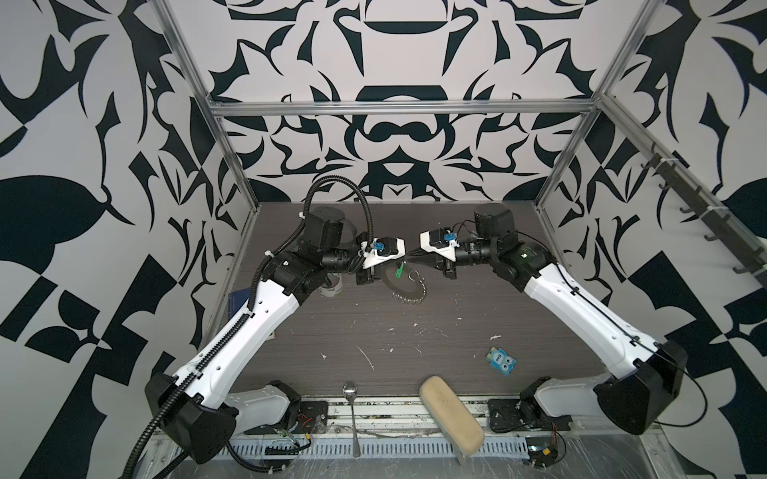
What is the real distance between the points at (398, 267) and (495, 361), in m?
0.415
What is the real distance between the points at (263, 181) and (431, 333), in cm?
84.6
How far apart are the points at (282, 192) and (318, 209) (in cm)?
76.1
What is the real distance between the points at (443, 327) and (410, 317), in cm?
10.3
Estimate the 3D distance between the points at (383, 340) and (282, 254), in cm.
49.1
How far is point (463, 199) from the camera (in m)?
1.271
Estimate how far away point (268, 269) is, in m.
0.492
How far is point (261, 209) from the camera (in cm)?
121.7
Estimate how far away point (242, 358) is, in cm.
44.1
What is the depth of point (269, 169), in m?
1.149
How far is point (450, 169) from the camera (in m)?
1.155
